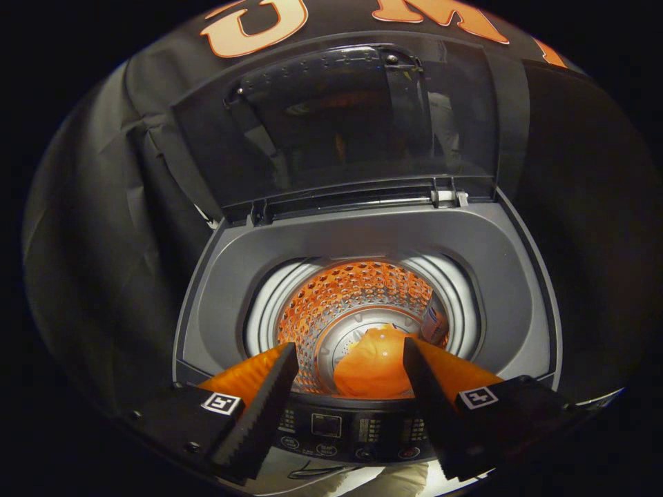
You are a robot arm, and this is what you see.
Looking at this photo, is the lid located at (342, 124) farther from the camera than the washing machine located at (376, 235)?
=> no
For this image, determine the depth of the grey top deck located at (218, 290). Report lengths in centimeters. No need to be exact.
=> 25
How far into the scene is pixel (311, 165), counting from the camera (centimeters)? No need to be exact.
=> 24
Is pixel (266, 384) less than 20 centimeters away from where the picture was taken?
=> yes
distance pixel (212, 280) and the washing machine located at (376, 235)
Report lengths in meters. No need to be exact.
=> 0.21
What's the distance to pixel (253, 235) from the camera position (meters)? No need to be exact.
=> 0.28
